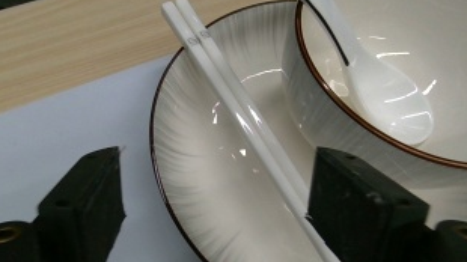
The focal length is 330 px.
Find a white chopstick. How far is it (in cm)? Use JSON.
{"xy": [201, 47], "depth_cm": 17.2}
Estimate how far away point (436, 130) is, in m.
0.164
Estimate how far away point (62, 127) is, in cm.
18.7
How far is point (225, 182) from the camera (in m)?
0.173
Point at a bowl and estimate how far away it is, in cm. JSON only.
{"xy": [237, 225], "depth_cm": 16.5}
